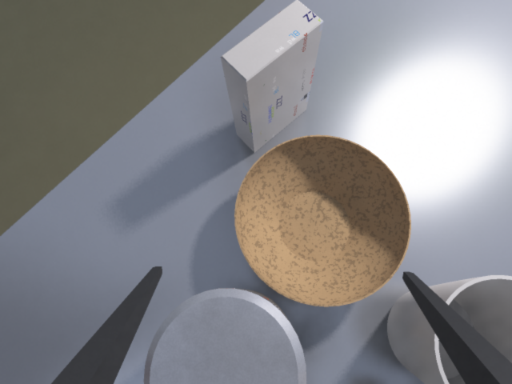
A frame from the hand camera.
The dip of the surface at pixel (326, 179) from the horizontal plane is 40°.
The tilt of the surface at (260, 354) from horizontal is 0°.
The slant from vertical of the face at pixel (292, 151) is 27°.
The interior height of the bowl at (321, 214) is 4.0 cm.
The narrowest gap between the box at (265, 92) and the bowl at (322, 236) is 2.1 cm.
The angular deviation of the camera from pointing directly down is 17°.
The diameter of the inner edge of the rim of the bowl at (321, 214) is 12.0 cm.
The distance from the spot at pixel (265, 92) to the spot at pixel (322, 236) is 12.2 cm.
